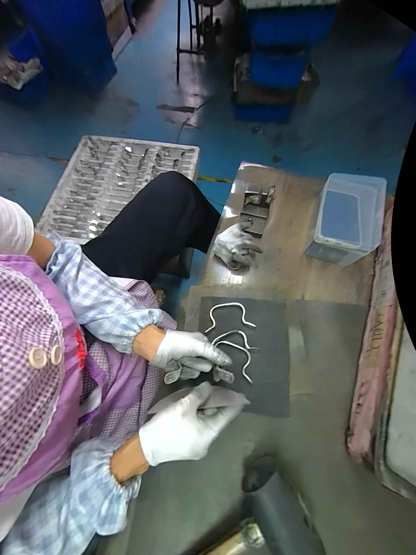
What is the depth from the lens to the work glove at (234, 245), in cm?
45.2
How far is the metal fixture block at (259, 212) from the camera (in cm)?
47.9
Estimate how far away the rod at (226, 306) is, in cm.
41.4
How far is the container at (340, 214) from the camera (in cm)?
45.8
